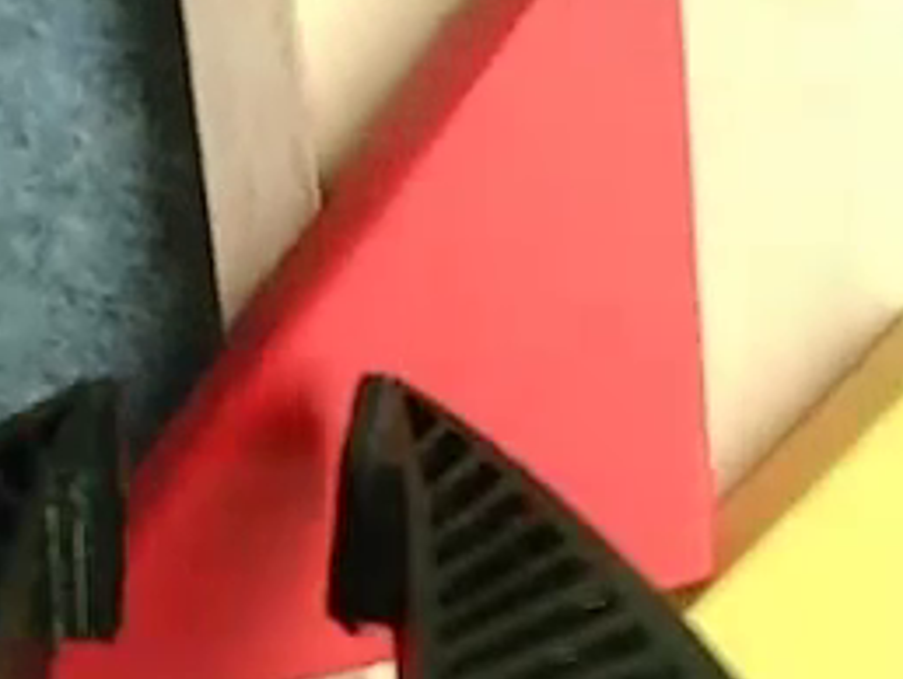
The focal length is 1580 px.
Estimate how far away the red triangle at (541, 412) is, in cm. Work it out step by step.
Real size ≈ 4.5 cm
Edge pixels: (296, 244), (712, 529)
Size in pixels = √((712 − 296)² + (529 − 244)²) = 504 px
Depth = focal length × real size ÷ size in pixels = 1580 × 4.5 ÷ 504 = 14.1 cm
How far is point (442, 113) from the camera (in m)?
0.13
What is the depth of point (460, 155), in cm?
12.7
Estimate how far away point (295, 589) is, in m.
0.14
